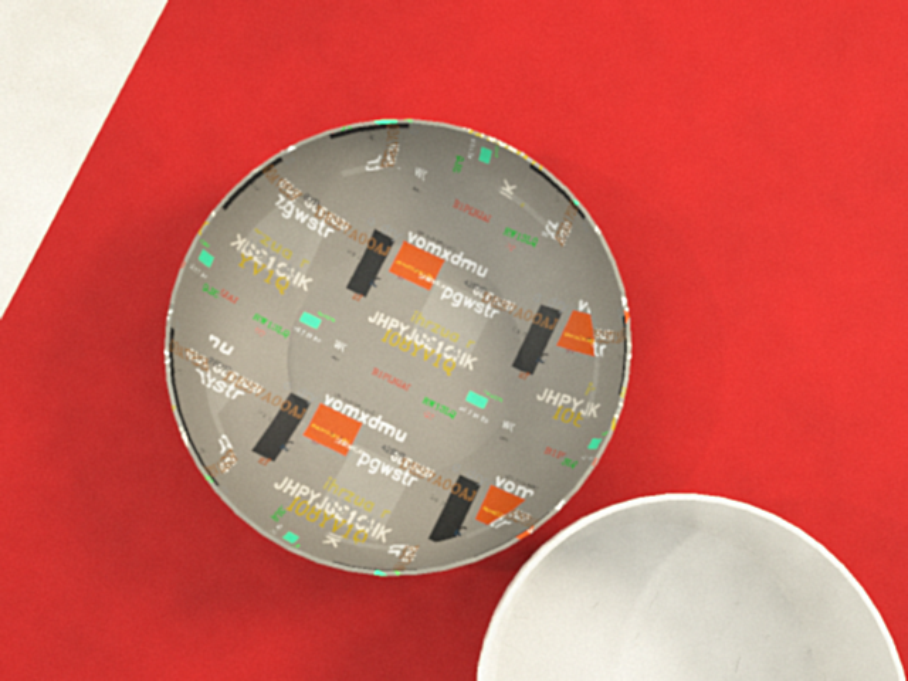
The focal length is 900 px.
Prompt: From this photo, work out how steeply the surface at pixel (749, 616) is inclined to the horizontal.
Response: About 0°.

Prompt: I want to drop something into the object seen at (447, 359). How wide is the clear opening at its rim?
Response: About 12.9 cm.

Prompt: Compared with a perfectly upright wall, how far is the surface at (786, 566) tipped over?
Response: About 12°.

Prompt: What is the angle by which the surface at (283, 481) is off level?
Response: About 38°.

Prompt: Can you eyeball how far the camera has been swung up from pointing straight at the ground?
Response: About 12°.

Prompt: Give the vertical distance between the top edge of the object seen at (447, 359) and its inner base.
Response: About 3.2 cm.

